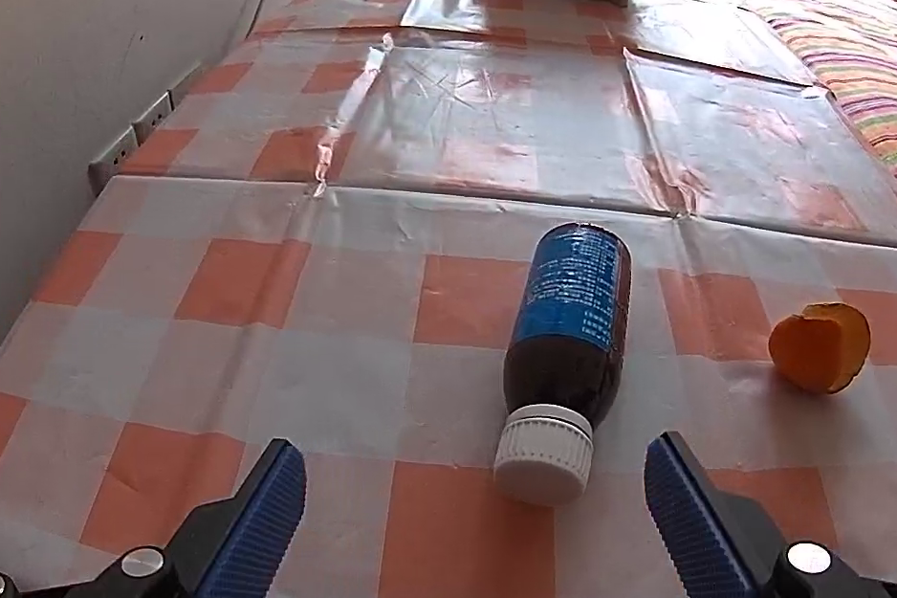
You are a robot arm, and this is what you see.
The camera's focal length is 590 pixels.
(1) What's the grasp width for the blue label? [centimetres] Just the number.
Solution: 3.5
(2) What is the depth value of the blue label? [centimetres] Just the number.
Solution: 21.9
